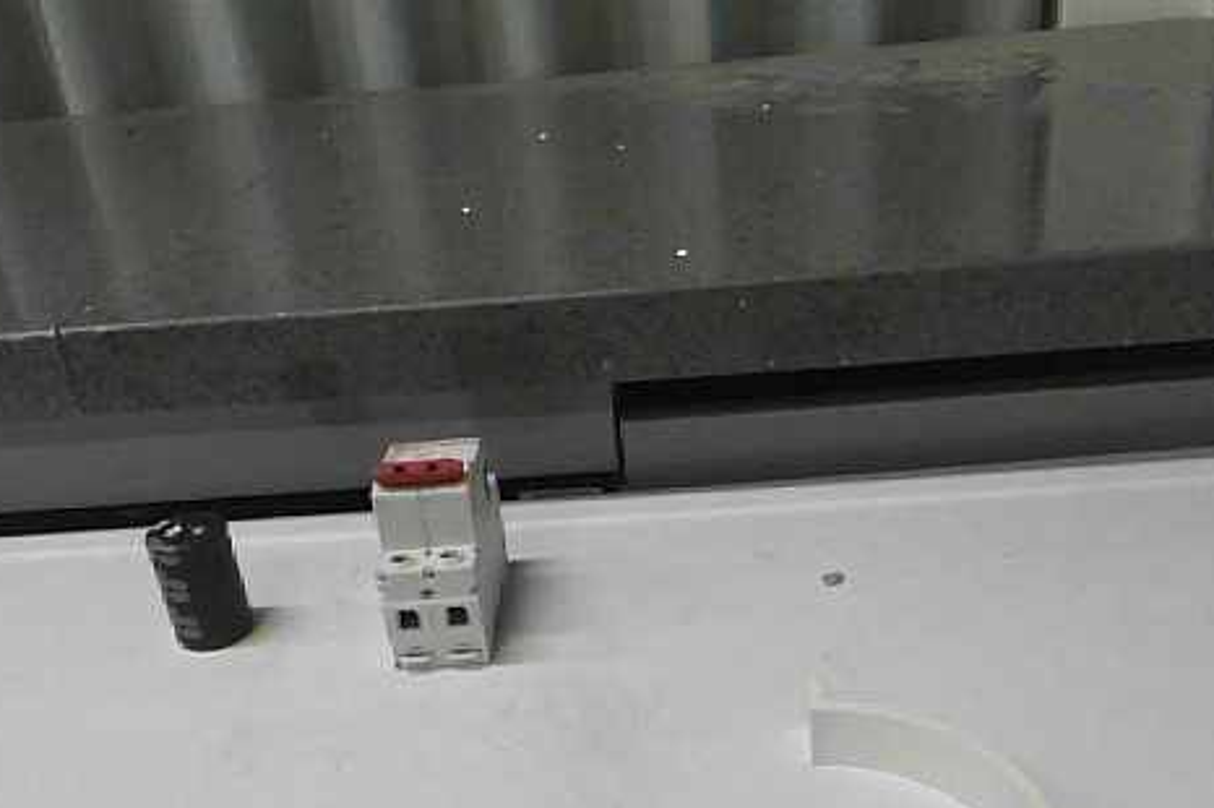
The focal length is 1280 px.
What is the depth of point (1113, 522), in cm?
52.0
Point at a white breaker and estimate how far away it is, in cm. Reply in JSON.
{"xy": [433, 488], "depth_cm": 45.1}
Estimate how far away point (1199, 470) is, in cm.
55.1
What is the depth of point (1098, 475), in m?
0.557
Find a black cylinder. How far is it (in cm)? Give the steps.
Location: (191, 548)
Edge pixels: (180, 517), (219, 647)
Span in the image = sqrt((219 - 180)**2 + (647 - 517)**2) = 136 px
Physical span ~ 5.1 cm
Distance from the camera = focal length * physical span / span in the image = 1280 * 5.1 / 136 = 48.0 cm
